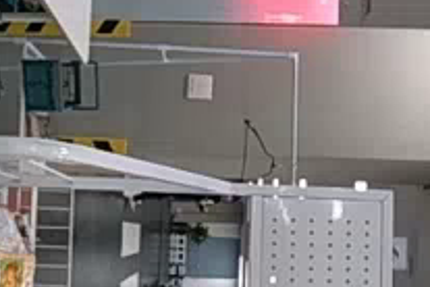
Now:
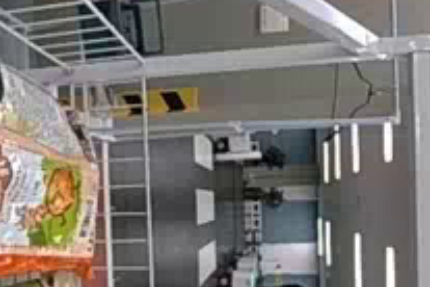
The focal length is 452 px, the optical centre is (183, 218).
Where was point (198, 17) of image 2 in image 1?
[133, 77]
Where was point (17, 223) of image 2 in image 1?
out of view
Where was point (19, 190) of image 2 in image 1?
out of view
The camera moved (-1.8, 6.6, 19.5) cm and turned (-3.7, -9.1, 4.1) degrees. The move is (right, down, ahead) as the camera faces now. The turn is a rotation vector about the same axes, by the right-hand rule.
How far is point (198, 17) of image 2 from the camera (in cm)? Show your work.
Match in image 1: (133, 77)
Lens distortion: small
With the camera's turn undone = (133, 77) rotated by (3.7, 9.1, -4.1) degrees = (193, 47)
Disparity in y = 47 - 17 = 30 px
Pixels from centre = 47 - 218 = -171 px
Depth = (focal length · move down - pixels from centre · move ahead) / disparity = (452 · 6.6 - (-171) · 19.5) / 30 = (2983.2 - (-3334.5)) / 30 = 6317.7 / 30 = 210.6 cm
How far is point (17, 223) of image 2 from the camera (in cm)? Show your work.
Match in image 1: out of view, so can't triangulate
Depth ≈ 29.7 cm
